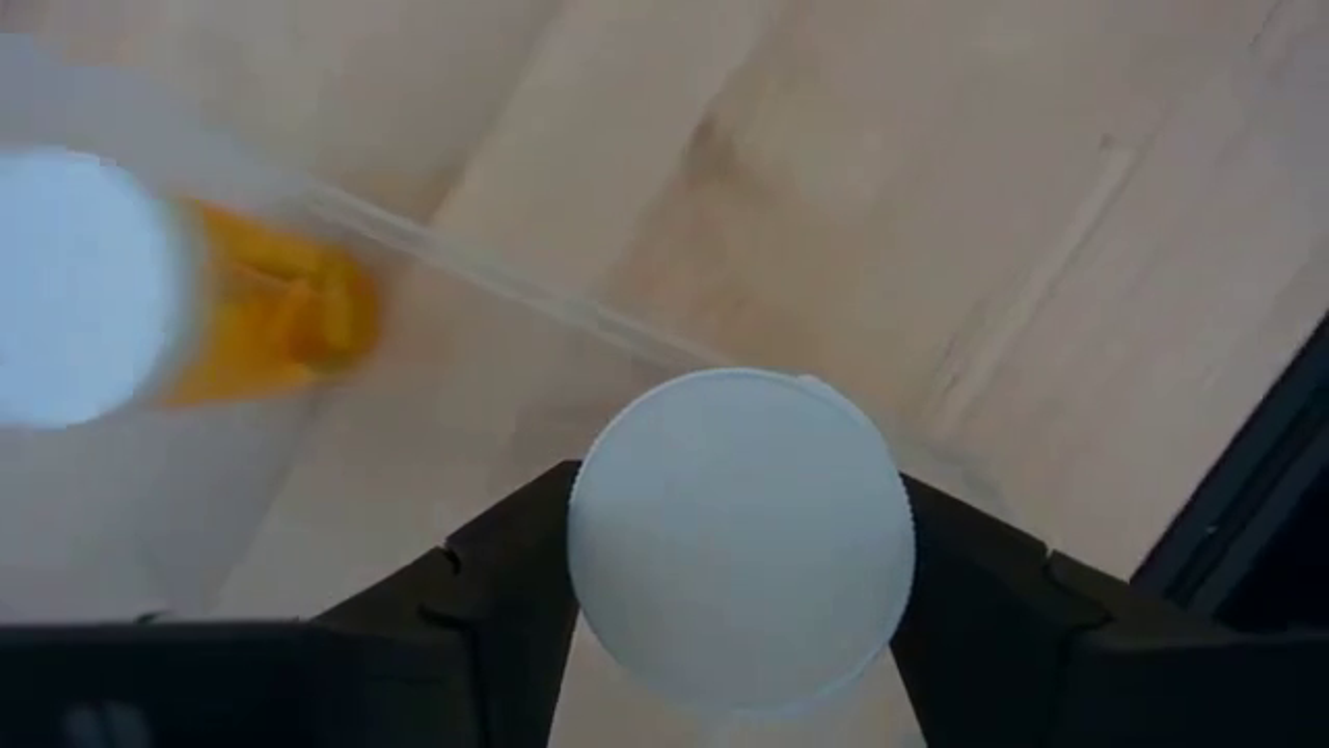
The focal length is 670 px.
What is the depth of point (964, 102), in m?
0.160
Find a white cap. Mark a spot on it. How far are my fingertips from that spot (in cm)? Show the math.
Where the fingertips would meet: pixel (732, 498), depth ≈ 11.0 cm
White cap: pixel (98, 260), depth ≈ 9.8 cm
Ahead = object depth - fingertip depth = 9.8 - 11.0 = -1.2 cm
Right of the fingertips ≈ -9.5 cm
Down from the fingertips ≈ -3.7 cm
Straight-line distance = √(ahead² + right² + down²) = √((-1.2)² + (-9.5)² + (-3.7)²) = 10.3 cm
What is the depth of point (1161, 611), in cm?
6.1
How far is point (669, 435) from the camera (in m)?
0.084
